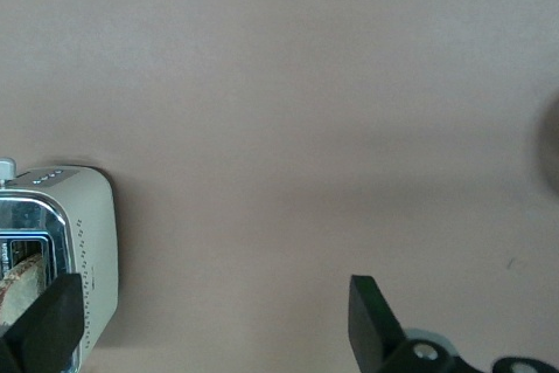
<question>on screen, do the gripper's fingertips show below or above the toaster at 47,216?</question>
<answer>below</answer>
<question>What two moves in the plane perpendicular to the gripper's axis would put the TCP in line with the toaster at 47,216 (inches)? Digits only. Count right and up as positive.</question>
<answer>-8.5, -2.6</answer>
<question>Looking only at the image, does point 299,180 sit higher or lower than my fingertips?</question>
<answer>higher</answer>
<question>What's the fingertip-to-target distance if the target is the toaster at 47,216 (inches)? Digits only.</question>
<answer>16.2</answer>
